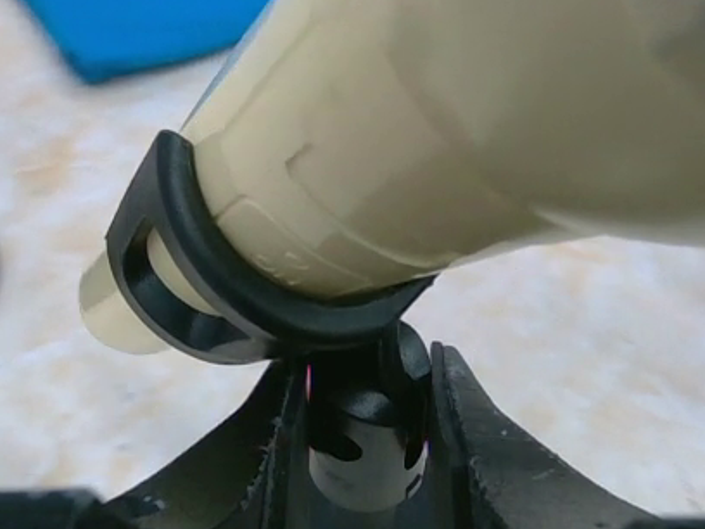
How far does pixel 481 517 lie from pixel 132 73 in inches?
16.75

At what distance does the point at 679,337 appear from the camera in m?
0.354

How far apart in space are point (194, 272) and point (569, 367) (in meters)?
0.271

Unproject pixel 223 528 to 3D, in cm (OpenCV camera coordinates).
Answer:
(-1.1, 2.2, 6.4)

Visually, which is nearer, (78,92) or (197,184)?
(197,184)

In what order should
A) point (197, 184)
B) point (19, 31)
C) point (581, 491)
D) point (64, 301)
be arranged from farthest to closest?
point (19, 31) → point (64, 301) → point (197, 184) → point (581, 491)

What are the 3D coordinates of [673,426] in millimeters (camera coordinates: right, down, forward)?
(142, 72, 325)

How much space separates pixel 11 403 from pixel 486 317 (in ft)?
0.707

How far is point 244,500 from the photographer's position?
0.076 metres

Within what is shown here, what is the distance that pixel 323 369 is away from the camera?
130mm

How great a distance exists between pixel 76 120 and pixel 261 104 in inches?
14.67

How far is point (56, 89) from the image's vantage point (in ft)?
1.460

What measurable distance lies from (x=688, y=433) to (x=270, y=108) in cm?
29.6

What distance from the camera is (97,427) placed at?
1.035 feet

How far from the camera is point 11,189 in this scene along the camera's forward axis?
1.298 feet

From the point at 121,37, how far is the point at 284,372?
1.224ft

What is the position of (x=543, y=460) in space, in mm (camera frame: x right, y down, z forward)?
(24, 24, 92)

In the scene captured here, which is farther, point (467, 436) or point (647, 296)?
point (647, 296)

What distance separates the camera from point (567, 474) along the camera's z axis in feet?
0.286

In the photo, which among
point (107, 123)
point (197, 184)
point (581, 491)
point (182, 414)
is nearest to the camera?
point (581, 491)

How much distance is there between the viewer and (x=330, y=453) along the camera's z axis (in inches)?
5.47

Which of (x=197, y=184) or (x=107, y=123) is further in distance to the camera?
(x=107, y=123)

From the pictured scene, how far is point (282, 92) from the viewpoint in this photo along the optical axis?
0.291ft
